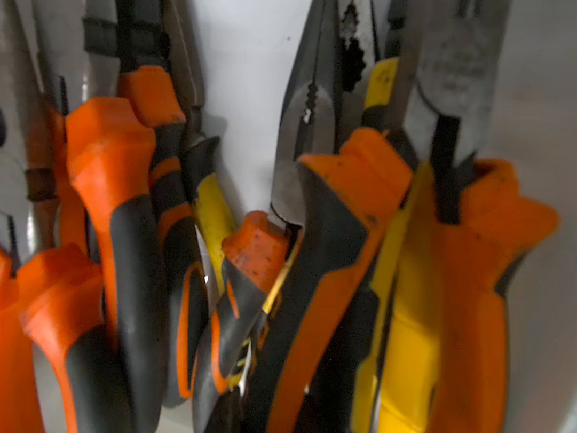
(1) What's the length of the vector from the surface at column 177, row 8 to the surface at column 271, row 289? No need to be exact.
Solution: roughly 94 millimeters
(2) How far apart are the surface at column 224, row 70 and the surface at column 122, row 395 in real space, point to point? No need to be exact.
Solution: roughly 106 millimeters
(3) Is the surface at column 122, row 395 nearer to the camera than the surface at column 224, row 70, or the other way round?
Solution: the surface at column 122, row 395
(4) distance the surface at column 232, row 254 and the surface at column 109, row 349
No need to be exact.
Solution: roughly 44 millimeters
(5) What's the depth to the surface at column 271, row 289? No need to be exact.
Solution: roughly 116 millimeters
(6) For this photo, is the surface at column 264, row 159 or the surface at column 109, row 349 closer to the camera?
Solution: the surface at column 109, row 349
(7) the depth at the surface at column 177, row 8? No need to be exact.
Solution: roughly 120 millimeters
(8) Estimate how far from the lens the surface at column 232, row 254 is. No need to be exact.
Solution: roughly 112 millimeters
